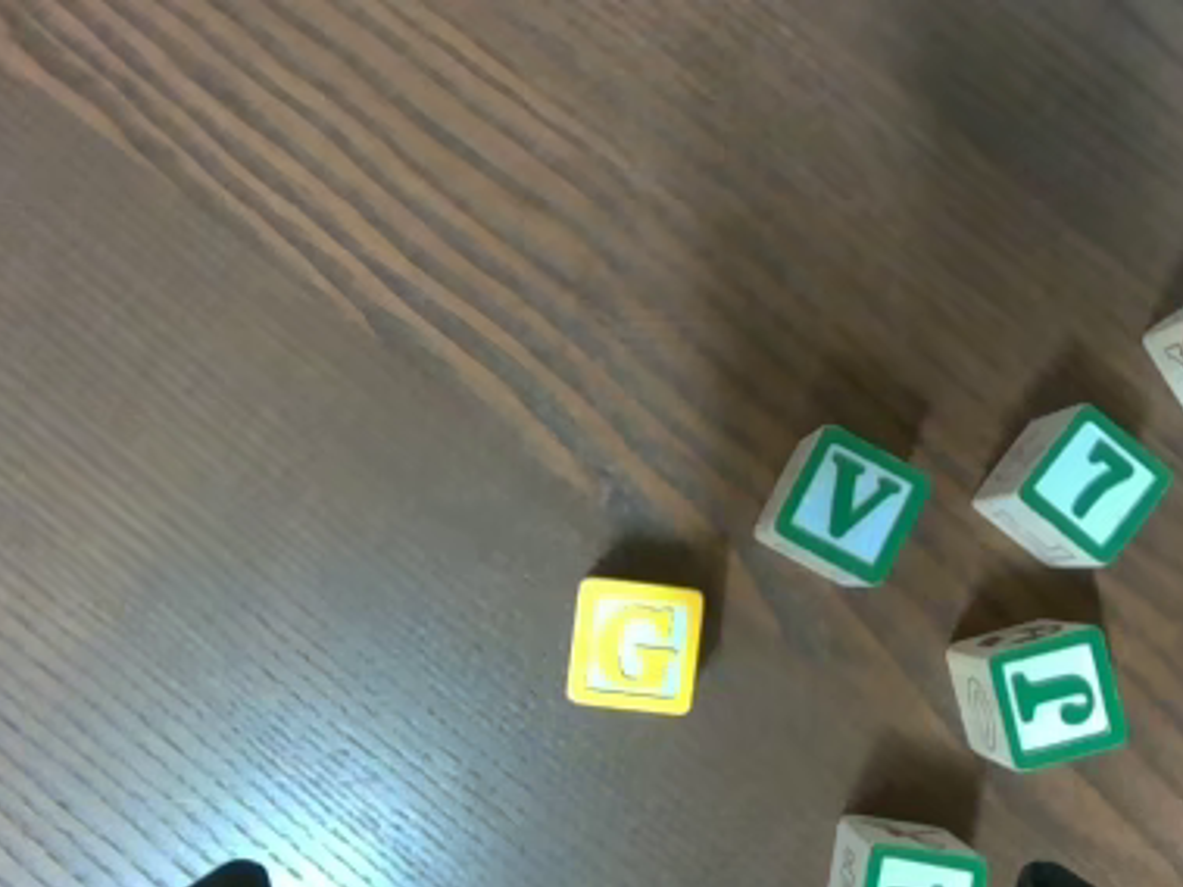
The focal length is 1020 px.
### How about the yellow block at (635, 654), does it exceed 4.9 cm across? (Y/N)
N

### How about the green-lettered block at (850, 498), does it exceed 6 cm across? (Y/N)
N

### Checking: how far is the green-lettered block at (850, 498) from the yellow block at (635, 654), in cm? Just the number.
6.4

